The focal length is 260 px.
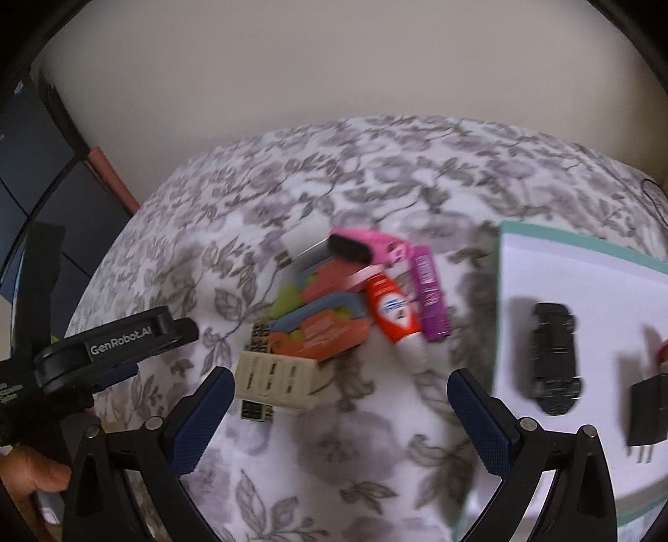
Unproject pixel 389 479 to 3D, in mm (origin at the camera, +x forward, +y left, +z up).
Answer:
(131, -33, -119)

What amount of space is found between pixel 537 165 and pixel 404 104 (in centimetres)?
27.2

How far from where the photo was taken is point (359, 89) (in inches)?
14.97

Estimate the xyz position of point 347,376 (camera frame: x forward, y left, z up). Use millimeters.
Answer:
(177, -6, -59)

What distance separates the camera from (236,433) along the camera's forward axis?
0.172m

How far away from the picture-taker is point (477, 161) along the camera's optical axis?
259mm

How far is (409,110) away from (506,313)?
421 millimetres

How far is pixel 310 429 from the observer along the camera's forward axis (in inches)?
6.38

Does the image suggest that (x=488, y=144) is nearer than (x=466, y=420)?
No

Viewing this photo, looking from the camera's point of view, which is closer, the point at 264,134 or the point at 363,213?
the point at 363,213

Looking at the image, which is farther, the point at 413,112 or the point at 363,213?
the point at 413,112

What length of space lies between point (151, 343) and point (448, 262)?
0.216 metres

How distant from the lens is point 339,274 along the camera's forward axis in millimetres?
200

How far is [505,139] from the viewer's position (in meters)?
0.274

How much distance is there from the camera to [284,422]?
0.169m

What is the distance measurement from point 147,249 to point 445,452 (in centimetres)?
54.1

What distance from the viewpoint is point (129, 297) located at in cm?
32.6
